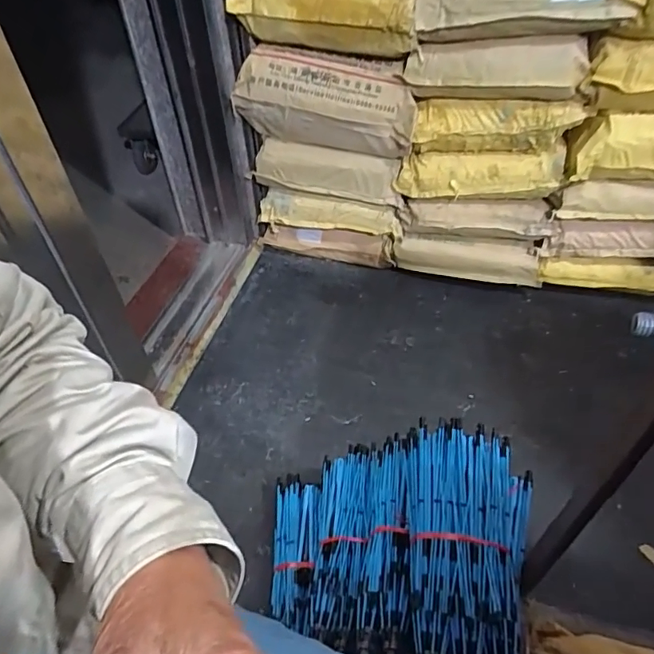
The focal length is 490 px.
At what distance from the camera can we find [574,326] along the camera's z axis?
1.283 meters

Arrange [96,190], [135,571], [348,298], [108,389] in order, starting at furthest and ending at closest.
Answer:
[96,190] → [348,298] → [108,389] → [135,571]

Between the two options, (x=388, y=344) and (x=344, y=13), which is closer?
(x=344, y=13)

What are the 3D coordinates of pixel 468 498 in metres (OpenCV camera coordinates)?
(0.185, 0.225, 0.643)

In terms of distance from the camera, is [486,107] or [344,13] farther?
[486,107]

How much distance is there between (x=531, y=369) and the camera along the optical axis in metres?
1.240

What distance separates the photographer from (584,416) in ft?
3.916

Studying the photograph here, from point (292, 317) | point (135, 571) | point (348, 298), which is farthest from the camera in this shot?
point (348, 298)

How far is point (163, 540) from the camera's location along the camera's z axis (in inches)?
8.04

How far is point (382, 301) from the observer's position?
58.96 inches

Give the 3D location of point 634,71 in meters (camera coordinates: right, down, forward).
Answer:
(0.631, -0.524, 1.010)

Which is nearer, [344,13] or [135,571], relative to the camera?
[135,571]

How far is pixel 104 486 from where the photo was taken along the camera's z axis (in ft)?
0.745

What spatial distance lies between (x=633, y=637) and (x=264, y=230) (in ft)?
4.151

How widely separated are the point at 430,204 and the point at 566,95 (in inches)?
15.23

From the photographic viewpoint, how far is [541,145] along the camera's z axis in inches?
47.39

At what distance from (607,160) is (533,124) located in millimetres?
186

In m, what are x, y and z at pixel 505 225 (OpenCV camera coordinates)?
(0.471, -0.268, 1.299)

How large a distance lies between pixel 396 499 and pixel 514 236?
850 mm

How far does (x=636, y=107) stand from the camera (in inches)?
42.68

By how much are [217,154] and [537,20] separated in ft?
2.806

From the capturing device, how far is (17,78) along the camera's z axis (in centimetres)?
71.0

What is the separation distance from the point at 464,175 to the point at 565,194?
0.800 ft
